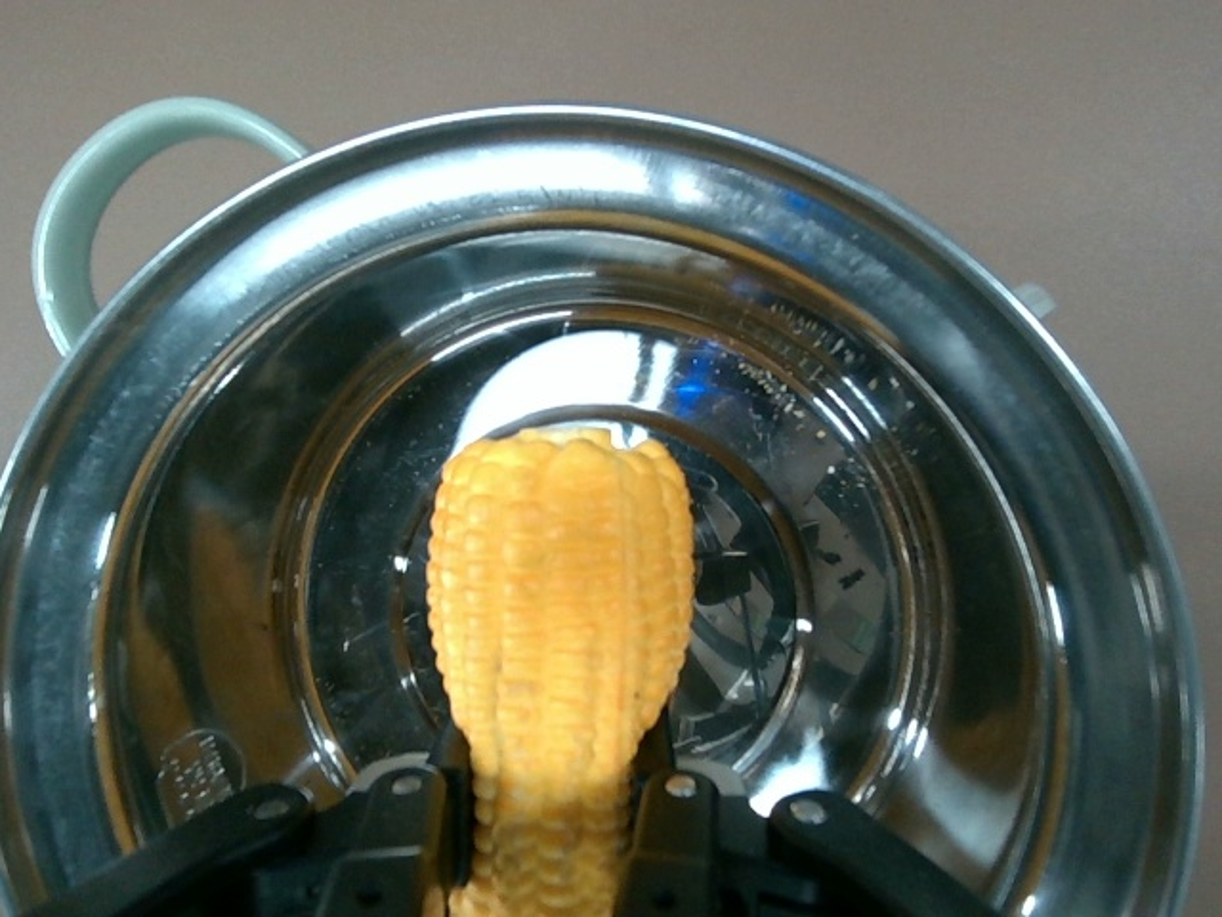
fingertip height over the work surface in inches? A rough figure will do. 4
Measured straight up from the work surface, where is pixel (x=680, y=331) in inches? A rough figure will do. 3
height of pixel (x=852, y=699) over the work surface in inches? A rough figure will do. 3
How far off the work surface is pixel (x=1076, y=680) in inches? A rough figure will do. 5
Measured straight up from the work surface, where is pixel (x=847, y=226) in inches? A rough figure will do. 5
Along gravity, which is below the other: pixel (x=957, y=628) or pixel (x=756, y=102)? pixel (x=756, y=102)
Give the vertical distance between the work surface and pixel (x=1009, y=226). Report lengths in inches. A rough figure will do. 0
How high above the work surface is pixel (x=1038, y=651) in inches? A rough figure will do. 4
